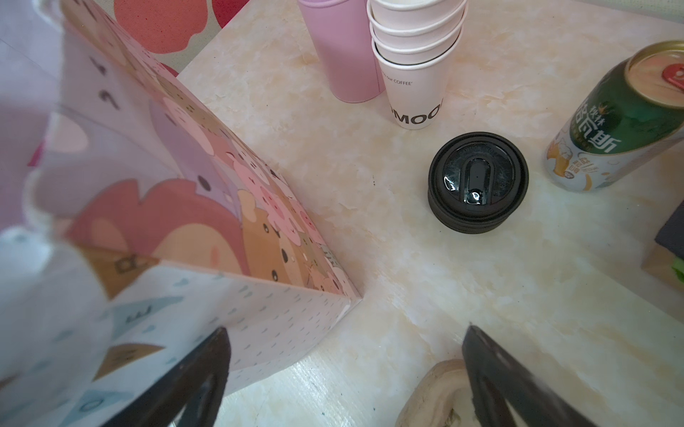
Before approaching the green can near <625, 123>, how far must I move horizontally and vertically to be lined up, in centimetres? Just the number. Count left and up as positive.

-20.6, 5.8

Relative to my gripper, is the round black plastic sip lid near <478, 177> on the left or the right?

right

How far ahead of your fingertips is the round black plastic sip lid near <478, 177>, counting only the way the gripper faces, in centimetres? Just the number.

15.1

